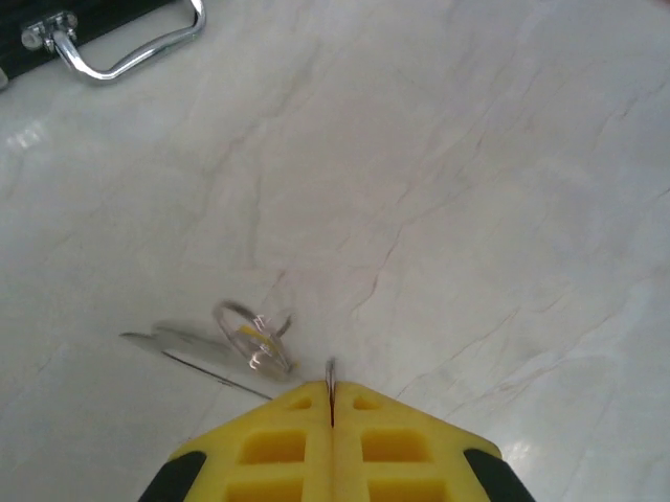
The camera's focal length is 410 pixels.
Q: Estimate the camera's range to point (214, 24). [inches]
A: 12.4 inches, roughly.
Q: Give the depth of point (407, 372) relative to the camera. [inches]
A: Estimated at 8.8 inches.
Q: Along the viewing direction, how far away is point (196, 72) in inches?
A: I'd say 11.5 inches.
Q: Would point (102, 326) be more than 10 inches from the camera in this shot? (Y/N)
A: N
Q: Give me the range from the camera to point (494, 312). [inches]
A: I'd estimate 9.7 inches.
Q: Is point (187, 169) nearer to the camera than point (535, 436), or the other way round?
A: Looks like point (535, 436).
